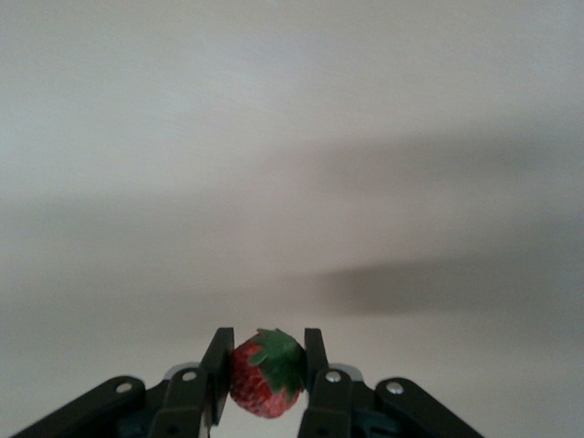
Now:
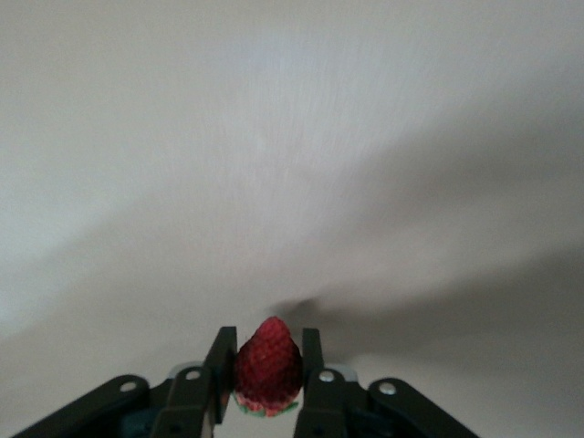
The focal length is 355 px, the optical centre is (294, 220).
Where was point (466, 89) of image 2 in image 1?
[53, 237]
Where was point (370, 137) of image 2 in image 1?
[9, 243]
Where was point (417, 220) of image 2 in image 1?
[32, 290]
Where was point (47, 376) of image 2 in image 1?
out of view
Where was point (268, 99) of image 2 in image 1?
out of view
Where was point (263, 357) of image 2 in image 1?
moved
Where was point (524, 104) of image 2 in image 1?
[76, 253]
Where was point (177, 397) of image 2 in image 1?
on the gripper
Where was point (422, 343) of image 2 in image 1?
[35, 349]
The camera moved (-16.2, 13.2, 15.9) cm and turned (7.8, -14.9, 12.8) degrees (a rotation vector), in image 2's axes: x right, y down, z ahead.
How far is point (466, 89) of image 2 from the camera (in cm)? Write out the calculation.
Same point in image 1: (53, 237)
Lens distortion: small
Without the rotation = (53, 237) rotated by (-7.8, 14.9, -12.8) degrees = (179, 319)
Parallax in x = 179 - 466 = -287 px
Pixels from centre = 179 - 294 = -115 px
Depth = (focal length * move right - pixels from centre * move ahead) / parallax = (355 * (-16.2) - (-115) * 15.9) / (-287) = (-5751 - (-1828.5)) / (-287) = -3922.5 / (-287) = 13.7 cm
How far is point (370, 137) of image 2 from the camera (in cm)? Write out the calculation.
Same point in image 1: (9, 243)
Lens distortion: small
Without the rotation = (9, 243) rotated by (-7.8, 14.9, -12.8) degrees = (146, 331)
Parallax in x = 146 - 370 = -224 px
Pixels from centre = 146 - 294 = -148 px
Depth = (focal length * move right - pixels from centre * move ahead) / parallax = (355 * (-16.2) - (-148) * 15.9) / (-224) = (-5751 - (-2353.2)) / (-224) = -3397.8 / (-224) = 15.2 cm
